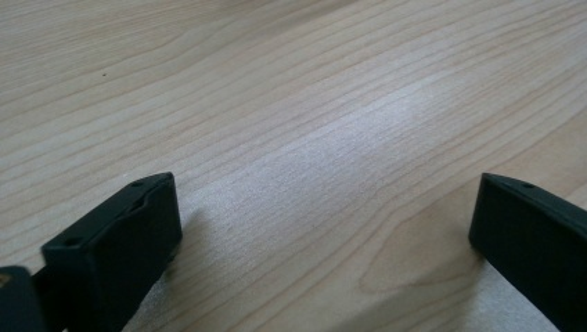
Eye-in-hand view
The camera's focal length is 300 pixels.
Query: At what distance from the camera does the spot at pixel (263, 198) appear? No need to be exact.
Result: 10 centimetres.
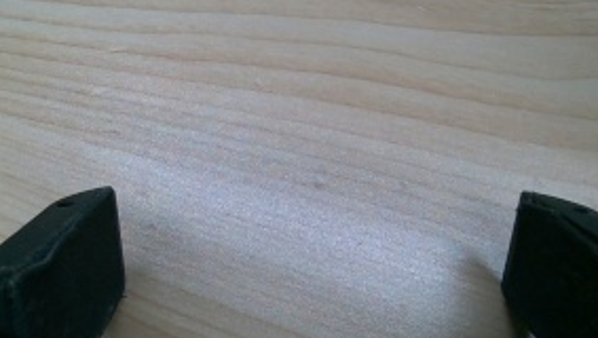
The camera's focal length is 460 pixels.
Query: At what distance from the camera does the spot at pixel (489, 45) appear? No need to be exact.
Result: 14 centimetres.
